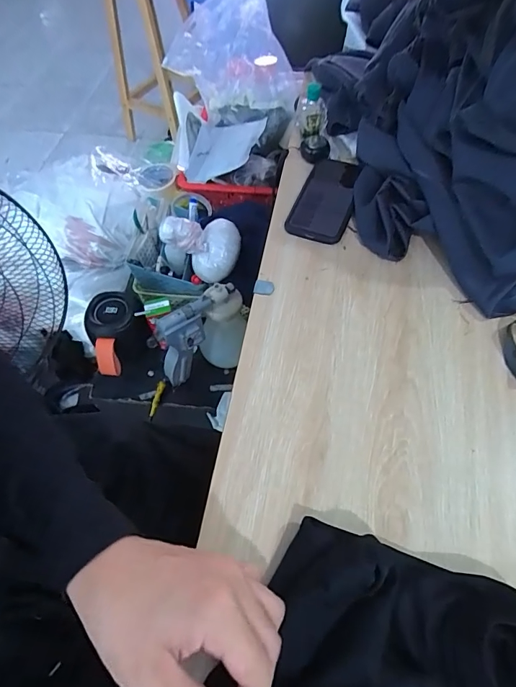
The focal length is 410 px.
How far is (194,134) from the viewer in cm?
96.8

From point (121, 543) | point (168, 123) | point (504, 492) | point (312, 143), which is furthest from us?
point (168, 123)

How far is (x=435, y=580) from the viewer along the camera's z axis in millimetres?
317

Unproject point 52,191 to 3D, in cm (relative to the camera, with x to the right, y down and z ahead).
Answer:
(-65.7, -48.6, 131.0)

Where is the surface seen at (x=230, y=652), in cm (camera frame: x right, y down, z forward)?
(-1.6, 18.0, 23.8)

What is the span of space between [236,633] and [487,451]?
282 mm

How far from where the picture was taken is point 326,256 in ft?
1.740

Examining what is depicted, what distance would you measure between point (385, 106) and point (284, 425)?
0.458m

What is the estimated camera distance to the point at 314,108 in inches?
23.25

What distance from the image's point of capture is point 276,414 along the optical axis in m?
0.417

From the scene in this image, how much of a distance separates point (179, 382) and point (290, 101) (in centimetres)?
74.4

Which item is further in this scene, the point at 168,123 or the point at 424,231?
the point at 168,123

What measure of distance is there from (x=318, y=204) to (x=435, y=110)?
17.5 cm

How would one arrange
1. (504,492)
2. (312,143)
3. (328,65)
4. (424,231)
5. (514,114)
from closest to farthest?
(504,492) → (514,114) → (424,231) → (312,143) → (328,65)

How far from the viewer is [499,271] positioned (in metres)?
0.466

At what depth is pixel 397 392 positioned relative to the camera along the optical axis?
0.425 metres

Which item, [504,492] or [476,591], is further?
[504,492]

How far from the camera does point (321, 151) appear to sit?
62.0 cm

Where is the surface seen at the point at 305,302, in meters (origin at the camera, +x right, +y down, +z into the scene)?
(0.057, -0.048, 0.487)

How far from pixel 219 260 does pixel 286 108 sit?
504 mm

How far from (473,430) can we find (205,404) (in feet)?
1.707

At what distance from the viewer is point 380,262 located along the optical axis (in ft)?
1.705

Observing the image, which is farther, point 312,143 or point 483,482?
point 312,143
